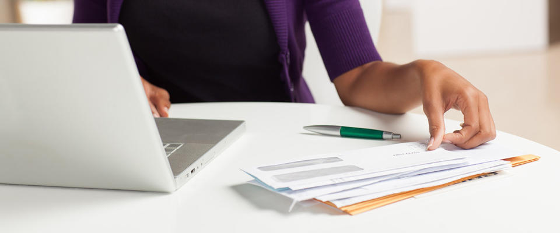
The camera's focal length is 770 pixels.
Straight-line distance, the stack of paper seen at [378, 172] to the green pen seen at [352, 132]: 217mm.
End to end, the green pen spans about 134mm.
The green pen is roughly 13mm across.
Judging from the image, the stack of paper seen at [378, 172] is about 303mm long.
